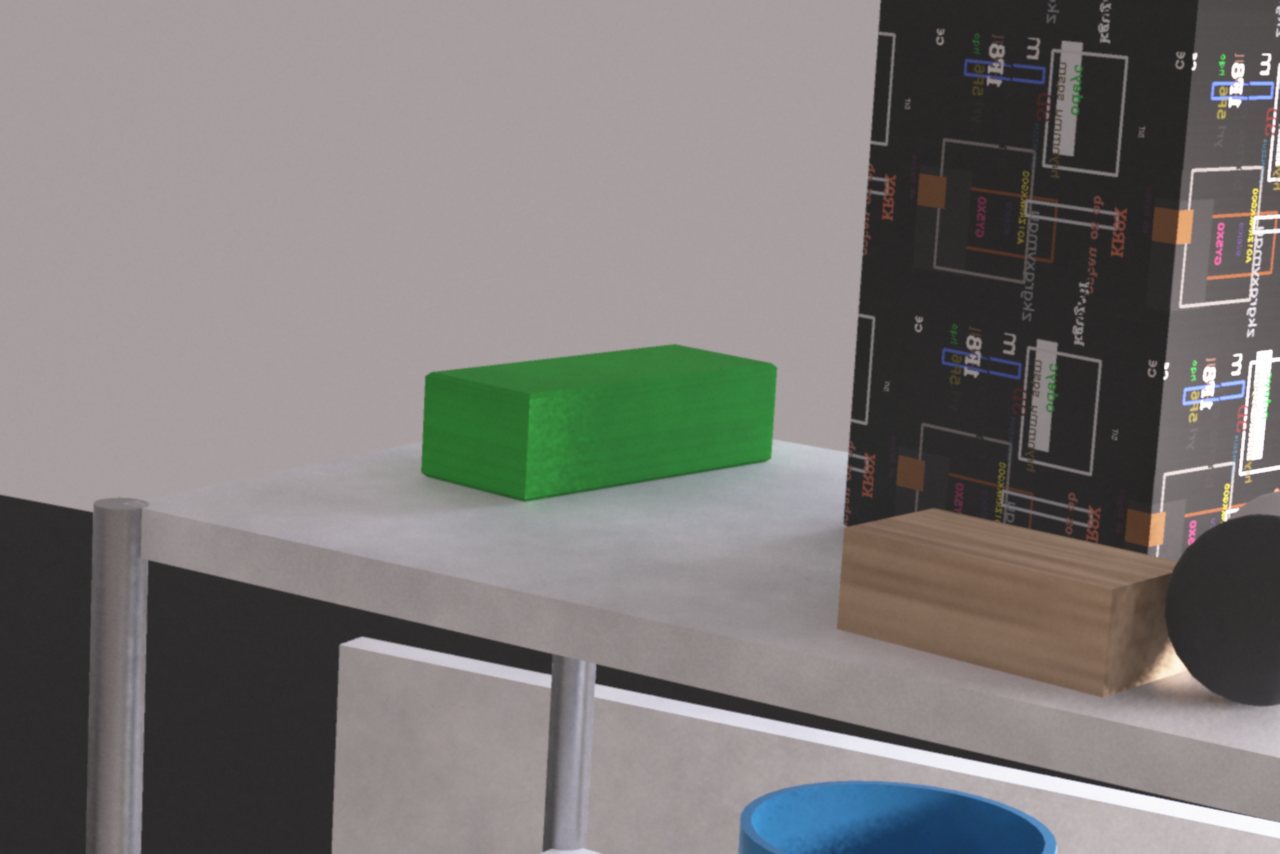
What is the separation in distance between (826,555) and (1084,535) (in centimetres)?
7.0

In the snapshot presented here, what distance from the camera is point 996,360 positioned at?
0.76 m

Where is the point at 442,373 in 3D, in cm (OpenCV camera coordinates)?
(-5.7, -1.6, 82.9)

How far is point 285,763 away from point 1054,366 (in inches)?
165.65

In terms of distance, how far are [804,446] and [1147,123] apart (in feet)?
0.76

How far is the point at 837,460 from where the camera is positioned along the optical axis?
896mm

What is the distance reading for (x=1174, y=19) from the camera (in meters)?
0.71

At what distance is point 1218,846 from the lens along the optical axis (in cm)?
122.8

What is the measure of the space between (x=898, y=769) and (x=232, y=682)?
4.12 metres

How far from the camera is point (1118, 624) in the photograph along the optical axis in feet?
2.10

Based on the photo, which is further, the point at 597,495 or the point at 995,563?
the point at 597,495

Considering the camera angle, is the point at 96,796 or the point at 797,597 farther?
the point at 96,796

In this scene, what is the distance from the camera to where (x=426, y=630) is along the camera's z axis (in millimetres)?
5762

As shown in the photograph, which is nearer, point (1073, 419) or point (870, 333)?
point (1073, 419)

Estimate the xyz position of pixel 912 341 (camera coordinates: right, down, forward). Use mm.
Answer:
(74, -23, 777)

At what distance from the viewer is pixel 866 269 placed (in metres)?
0.79

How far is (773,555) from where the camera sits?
0.76m
